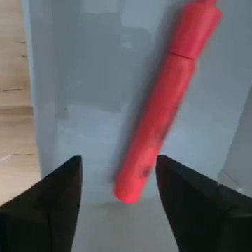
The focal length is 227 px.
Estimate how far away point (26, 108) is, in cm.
12.4
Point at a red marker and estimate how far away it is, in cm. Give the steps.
Location: (165, 105)
Endpoints: (150, 92), (179, 105)
Apparent size = √((179 − 150)² + (105 − 92)²) = 32 px
Physical size ≈ 1.7 cm
Depth = focal length × physical size ÷ apparent size = 227 × 1.7 ÷ 32 = 12.1 cm
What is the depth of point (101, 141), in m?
0.140
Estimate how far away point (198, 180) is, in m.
0.078
